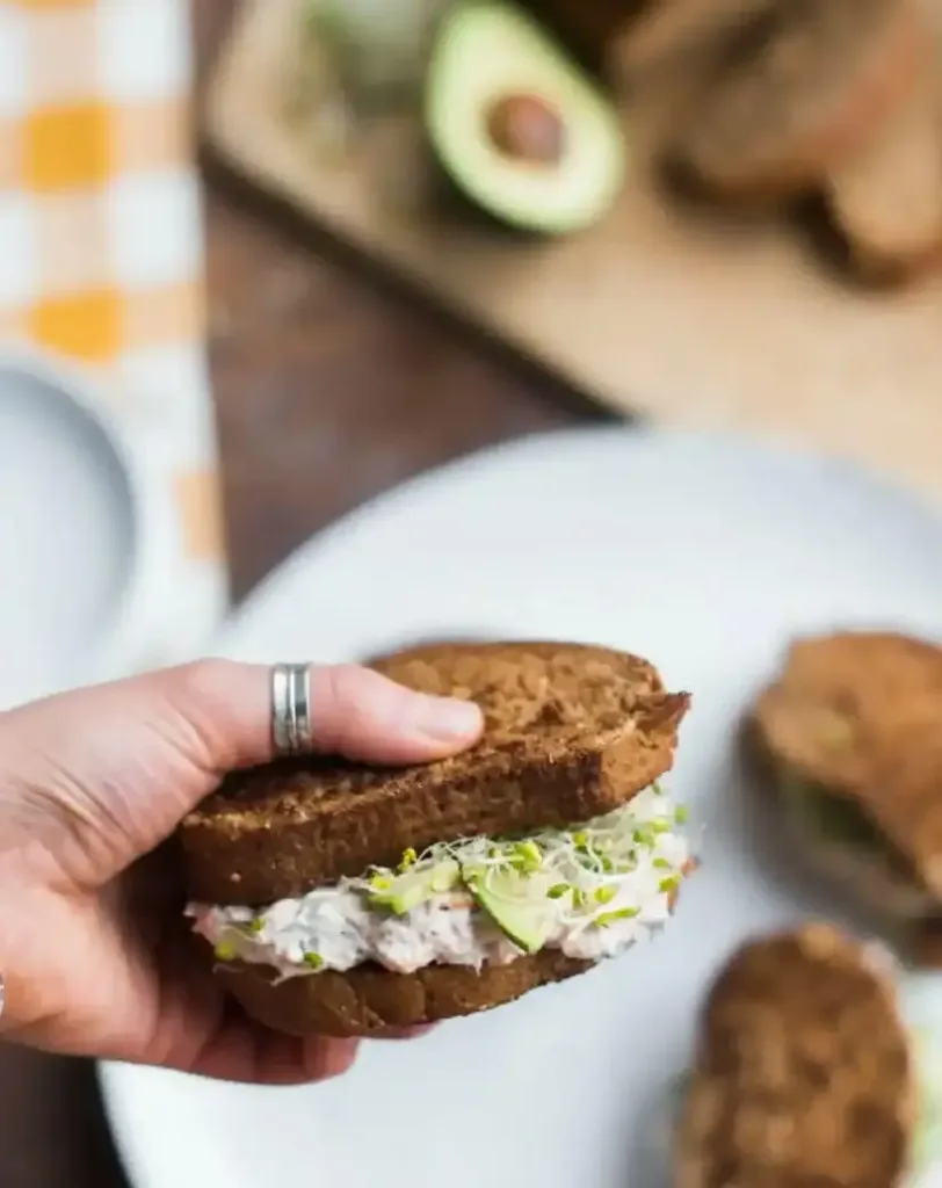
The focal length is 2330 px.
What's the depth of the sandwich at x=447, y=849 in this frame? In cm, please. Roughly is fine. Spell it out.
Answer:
Forty-nine centimetres
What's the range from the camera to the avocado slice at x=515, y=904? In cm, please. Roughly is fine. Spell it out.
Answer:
Forty-eight centimetres
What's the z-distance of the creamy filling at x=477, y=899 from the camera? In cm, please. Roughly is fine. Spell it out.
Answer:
Forty-eight centimetres
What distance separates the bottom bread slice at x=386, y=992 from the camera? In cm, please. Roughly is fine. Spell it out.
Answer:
Forty-nine centimetres
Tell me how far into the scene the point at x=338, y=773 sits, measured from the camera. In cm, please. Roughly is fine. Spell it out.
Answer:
Fifty-two centimetres
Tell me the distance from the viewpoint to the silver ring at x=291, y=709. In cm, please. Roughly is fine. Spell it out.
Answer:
Fifty-two centimetres
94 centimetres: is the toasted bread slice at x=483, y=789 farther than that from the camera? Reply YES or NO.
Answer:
NO
